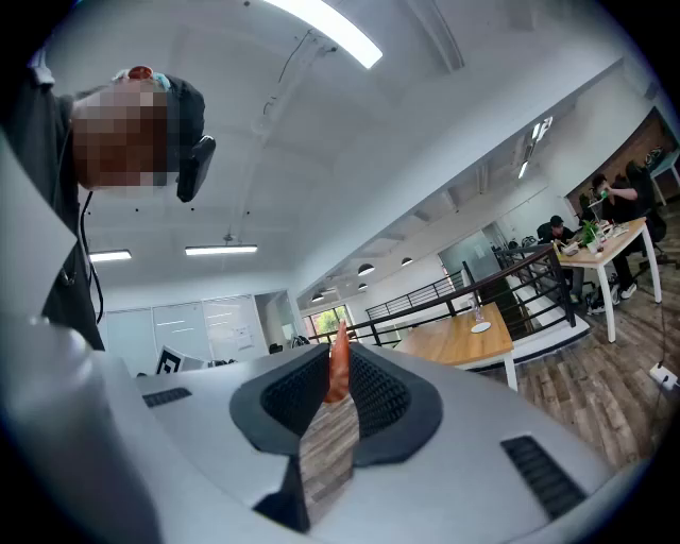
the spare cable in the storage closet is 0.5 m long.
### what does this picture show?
a fisheye view of an office-like room with wooden tables, a dark railing and a few people, seen from a gripper with black textured jaws.

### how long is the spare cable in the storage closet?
the spare cable is 0.5 m long.

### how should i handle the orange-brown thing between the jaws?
grip it gently and keep it steady

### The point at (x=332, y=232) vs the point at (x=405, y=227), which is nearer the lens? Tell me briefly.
It looks like the point at (x=332, y=232) is nearer.

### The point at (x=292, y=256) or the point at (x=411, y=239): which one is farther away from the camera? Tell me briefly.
The point at (x=411, y=239) is further away.

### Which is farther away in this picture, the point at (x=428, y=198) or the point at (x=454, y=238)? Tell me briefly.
The point at (x=454, y=238) is further away.

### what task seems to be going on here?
the gripper seems to be holding or picking up a pointed orange-brown object.

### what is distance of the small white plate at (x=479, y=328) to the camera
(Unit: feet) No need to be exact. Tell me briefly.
I'd estimate 3 ft.

